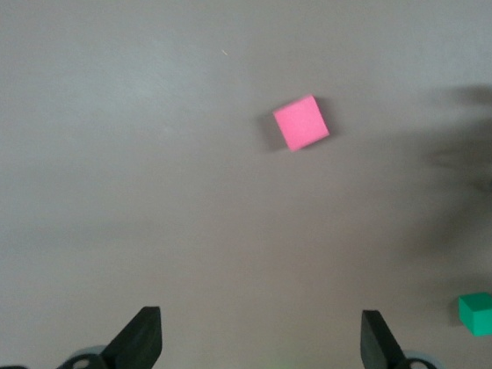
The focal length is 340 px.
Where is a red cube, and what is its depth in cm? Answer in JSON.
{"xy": [300, 123], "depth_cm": 47.6}
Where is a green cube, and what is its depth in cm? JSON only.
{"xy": [481, 313], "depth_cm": 56.1}
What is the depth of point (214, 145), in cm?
54.0
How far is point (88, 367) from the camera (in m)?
0.102
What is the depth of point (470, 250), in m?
0.587
